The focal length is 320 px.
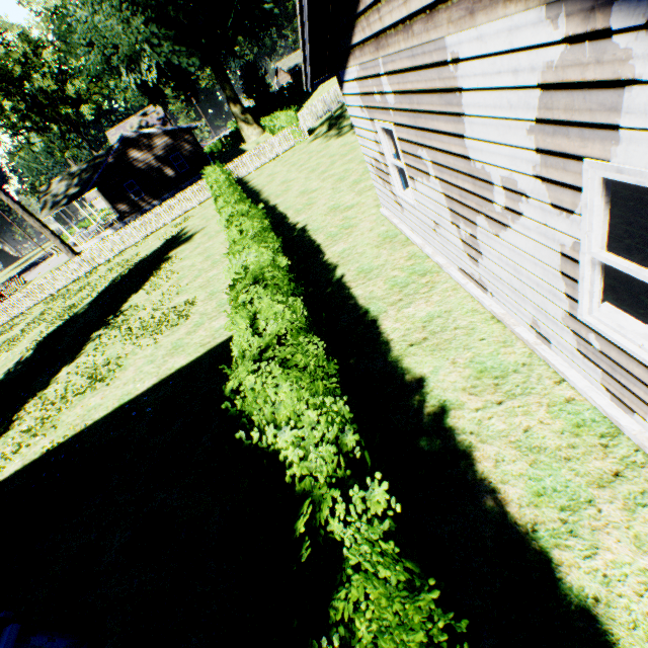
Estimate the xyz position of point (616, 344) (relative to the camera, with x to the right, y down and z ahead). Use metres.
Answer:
(2.62, 0.19, 2.90)

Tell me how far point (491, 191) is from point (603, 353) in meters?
2.02

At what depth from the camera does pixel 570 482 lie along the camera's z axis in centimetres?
320

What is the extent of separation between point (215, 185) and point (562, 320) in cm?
1523

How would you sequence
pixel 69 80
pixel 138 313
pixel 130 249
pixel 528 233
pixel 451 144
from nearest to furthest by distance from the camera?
pixel 528 233
pixel 451 144
pixel 138 313
pixel 130 249
pixel 69 80

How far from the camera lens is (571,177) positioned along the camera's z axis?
2.50 m

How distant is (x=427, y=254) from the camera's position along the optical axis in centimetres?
684

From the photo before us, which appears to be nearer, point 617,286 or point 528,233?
point 528,233

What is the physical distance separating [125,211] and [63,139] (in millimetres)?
21849

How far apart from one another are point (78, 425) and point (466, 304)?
9.69 m

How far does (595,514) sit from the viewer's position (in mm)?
2957

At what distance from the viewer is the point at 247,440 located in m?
2.90

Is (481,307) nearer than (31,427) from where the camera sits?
Yes

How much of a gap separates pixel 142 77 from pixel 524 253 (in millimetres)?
42112

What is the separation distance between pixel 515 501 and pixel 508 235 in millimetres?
2859

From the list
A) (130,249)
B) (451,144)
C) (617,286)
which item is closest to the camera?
(451,144)

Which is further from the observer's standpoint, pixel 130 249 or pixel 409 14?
pixel 130 249

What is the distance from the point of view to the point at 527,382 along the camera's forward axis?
411 centimetres

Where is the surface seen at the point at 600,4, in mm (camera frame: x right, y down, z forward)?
(1507, -1738, 1763)

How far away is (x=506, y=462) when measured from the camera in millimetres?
3566

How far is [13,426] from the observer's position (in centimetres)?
1002

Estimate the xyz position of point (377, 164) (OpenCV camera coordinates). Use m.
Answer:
(1.27, -3.80, 7.72)

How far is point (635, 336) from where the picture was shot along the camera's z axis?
109 inches
